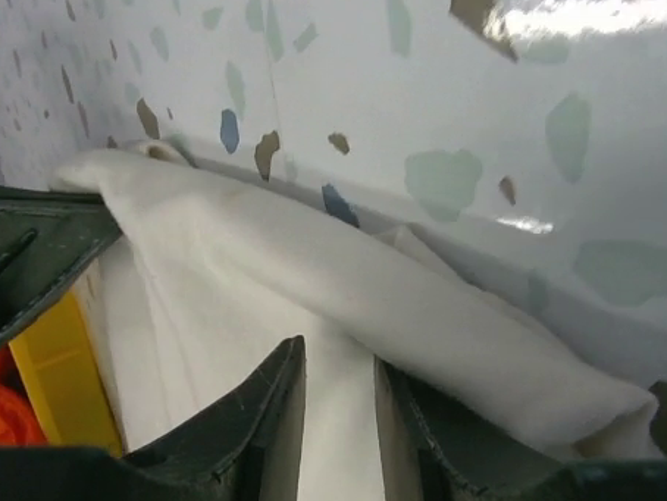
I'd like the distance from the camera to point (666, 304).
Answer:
about 9.0 cm
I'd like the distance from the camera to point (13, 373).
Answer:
about 53.7 cm
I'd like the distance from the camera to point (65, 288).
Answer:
about 25.4 cm
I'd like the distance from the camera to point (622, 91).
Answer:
about 8.6 cm
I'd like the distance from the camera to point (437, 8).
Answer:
about 10.9 cm
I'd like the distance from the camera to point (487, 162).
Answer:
about 11.0 cm
